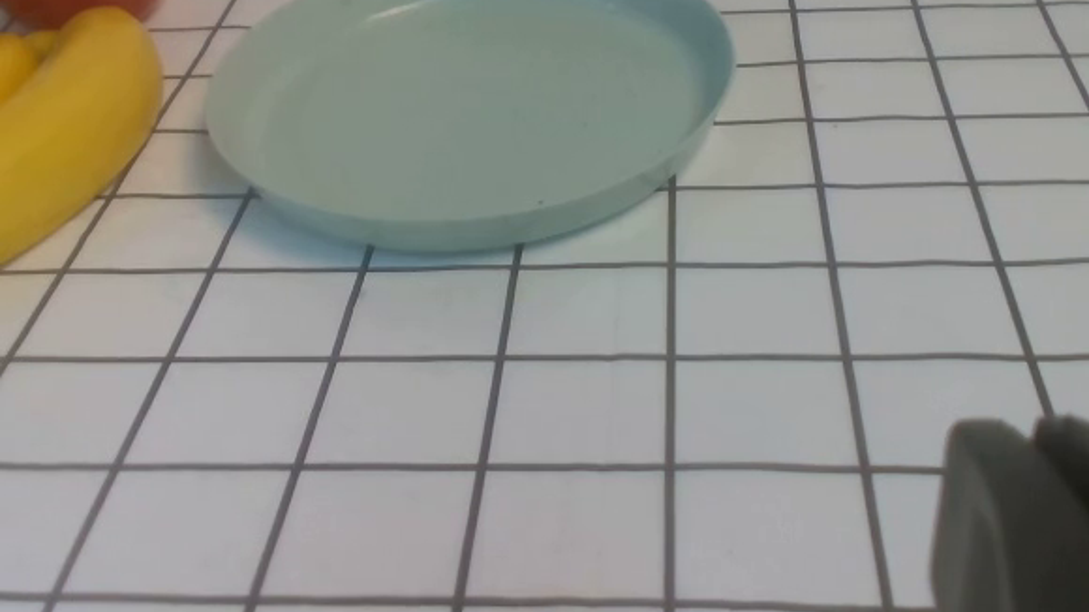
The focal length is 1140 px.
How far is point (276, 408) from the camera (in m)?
0.310
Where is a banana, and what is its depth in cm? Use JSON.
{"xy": [66, 124], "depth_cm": 36.7}
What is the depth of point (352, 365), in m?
0.321
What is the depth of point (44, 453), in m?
0.302
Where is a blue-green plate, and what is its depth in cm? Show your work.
Location: (472, 85)
Edge pixels: (207, 127), (732, 74)
Span in pixels = √((732 − 207)² + (127 − 74)²) = 528 px
Real span ≈ 18.2 cm
Depth = focal length × real span ÷ span in pixels = 1140 × 18.2 ÷ 528 = 39.3 cm
